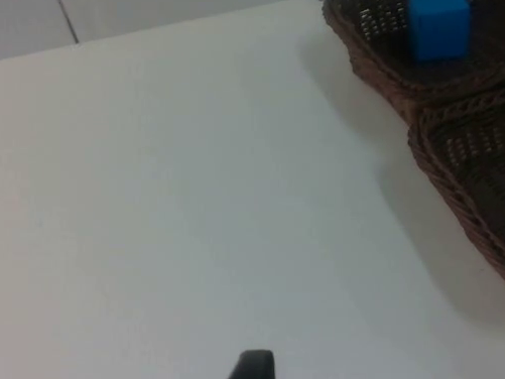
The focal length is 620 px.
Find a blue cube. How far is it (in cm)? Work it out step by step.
Location: (437, 22)
Edge pixels: (410, 27), (470, 22)
Apparent size = √((470 − 410)² + (27 − 22)²) = 60 px
Physical size ≈ 5.6 cm
Distance from the camera = focal length × physical size ÷ apparent size = 620 × 5.6 ÷ 60 = 57.9 cm
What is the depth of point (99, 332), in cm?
46.8
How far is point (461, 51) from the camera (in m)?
0.610
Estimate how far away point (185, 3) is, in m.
0.726
